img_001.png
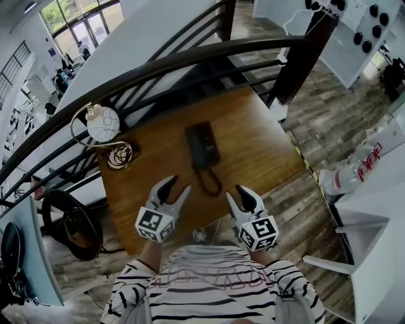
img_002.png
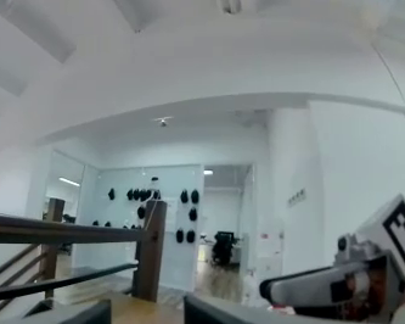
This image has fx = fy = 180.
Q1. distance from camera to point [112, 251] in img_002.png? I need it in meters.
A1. Close to 3.33 m.

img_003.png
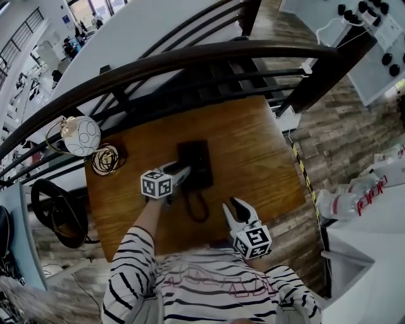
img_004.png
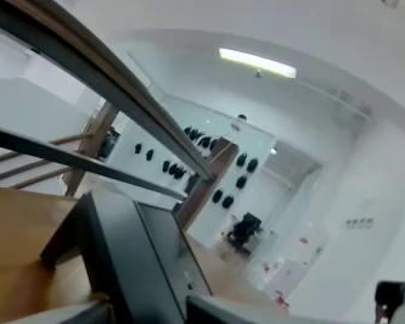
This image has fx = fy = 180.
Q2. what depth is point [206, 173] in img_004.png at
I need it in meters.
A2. Its depth is about 1.14 m.

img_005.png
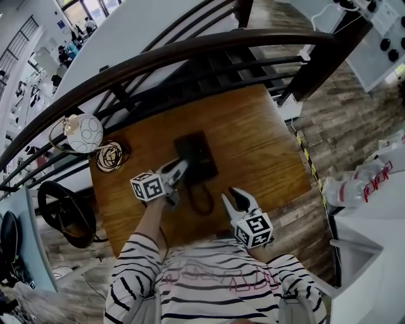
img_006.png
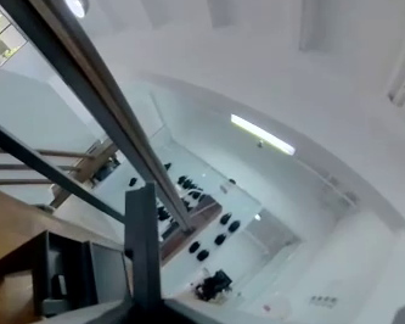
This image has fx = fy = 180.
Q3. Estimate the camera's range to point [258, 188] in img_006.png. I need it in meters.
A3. Its depth is about 3.68 m.

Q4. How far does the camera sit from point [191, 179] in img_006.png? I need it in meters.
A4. About 3.97 m.

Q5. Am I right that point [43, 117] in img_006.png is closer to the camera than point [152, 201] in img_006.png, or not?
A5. nope

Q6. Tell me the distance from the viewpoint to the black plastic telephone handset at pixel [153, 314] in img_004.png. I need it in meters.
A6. Estimated at 0.08 m.

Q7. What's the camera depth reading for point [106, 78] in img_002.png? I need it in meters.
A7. Approximately 2.20 m.

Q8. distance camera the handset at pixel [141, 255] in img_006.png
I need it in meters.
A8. I'd say 0.10 m.

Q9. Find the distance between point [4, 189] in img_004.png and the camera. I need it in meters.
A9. I'd say 0.16 m.

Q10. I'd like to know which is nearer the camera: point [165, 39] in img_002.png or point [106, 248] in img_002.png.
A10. Point [165, 39] in img_002.png.

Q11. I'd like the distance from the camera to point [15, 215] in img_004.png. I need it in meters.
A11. It's 0.14 m away.

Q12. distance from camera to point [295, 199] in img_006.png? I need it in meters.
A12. Around 3.51 m.

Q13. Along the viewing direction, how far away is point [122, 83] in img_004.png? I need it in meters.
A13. Depth: 0.38 m.

